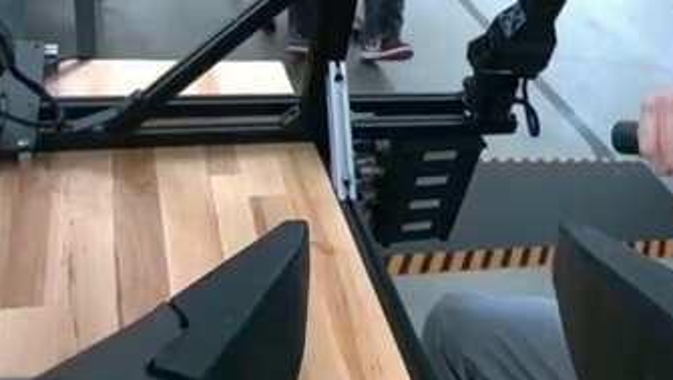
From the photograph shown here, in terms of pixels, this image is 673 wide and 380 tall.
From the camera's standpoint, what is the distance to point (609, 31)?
3.484 meters

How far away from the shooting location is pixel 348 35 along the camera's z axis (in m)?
0.708

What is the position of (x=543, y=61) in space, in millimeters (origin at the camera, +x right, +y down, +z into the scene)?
(264, -163, 801)

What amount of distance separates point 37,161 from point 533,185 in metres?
1.830

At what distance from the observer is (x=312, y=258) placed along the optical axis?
2.134 feet

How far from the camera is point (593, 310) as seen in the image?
0.089 metres

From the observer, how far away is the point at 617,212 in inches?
86.45

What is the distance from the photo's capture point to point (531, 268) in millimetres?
1999

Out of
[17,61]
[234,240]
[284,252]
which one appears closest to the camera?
[284,252]

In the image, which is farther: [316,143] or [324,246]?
[316,143]

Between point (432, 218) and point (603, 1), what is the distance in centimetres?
348.2

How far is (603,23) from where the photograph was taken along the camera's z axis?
11.726ft

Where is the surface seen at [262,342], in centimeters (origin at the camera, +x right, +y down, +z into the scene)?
(-0.8, 1.8, 7.8)

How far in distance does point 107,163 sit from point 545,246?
1569 millimetres

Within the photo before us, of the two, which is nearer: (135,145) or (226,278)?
(226,278)

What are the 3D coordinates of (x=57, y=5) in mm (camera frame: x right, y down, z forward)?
(-1091, -728, 2590)

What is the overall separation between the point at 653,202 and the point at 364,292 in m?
1.994

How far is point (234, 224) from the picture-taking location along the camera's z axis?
672 mm

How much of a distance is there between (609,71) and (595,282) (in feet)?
11.002

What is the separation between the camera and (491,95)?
842mm

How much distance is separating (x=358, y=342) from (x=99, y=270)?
0.239 m

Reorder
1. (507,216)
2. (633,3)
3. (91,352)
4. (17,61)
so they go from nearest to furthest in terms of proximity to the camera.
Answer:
1. (91,352)
2. (17,61)
3. (507,216)
4. (633,3)

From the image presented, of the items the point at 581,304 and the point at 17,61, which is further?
the point at 17,61
